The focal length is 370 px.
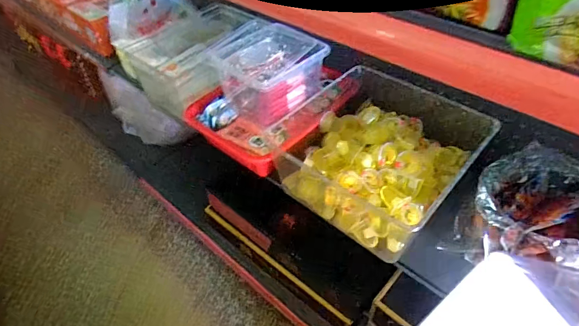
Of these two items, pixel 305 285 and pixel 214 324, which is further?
pixel 214 324

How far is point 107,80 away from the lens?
1.522m

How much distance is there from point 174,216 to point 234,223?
1.297ft

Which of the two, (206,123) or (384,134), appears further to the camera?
(206,123)

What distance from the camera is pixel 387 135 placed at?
721 mm

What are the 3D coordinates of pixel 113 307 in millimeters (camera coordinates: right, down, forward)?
(-574, 470, 1208)

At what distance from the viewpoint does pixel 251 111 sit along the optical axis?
2.701ft

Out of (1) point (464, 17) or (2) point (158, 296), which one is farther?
(2) point (158, 296)

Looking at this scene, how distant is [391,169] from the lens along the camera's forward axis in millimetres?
673

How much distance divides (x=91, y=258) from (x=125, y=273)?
6.29 inches

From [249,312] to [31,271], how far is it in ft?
2.665

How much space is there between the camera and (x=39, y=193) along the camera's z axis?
1.691m

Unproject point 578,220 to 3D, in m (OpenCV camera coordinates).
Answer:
(0.415, 0.082, 0.532)

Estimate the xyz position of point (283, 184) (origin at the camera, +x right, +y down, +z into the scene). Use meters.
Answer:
(-0.012, 0.042, 0.719)

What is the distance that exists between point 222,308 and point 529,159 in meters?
0.929

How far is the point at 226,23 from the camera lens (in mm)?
1084

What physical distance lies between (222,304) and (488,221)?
2.854 feet

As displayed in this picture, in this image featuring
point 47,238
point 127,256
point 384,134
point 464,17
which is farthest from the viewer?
point 47,238

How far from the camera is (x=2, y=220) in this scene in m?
1.595

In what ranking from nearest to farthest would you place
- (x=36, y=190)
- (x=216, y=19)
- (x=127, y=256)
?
1. (x=216, y=19)
2. (x=127, y=256)
3. (x=36, y=190)

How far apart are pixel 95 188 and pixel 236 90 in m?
1.115

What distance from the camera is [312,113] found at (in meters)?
0.805

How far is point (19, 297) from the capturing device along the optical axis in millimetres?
1225
